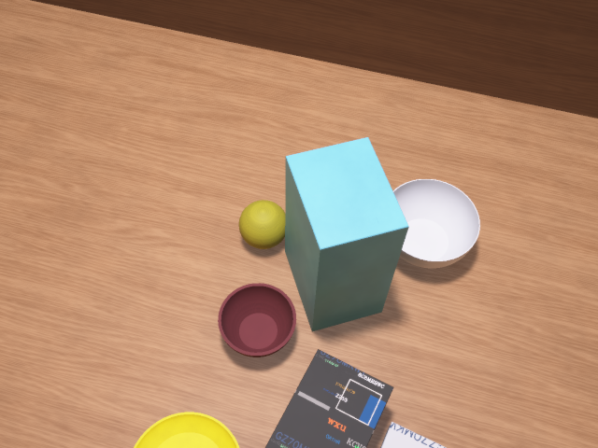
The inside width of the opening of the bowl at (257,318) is 8.8 centimetres.
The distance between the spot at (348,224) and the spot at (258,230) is 21.0 centimetres.
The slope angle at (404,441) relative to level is 0 degrees.
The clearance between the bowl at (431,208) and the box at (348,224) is 2.9 centimetres.
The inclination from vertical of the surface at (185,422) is 58 degrees.
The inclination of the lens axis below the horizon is 59 degrees.
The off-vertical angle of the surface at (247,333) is 90 degrees.
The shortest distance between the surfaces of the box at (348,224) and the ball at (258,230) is 0.5 centimetres.
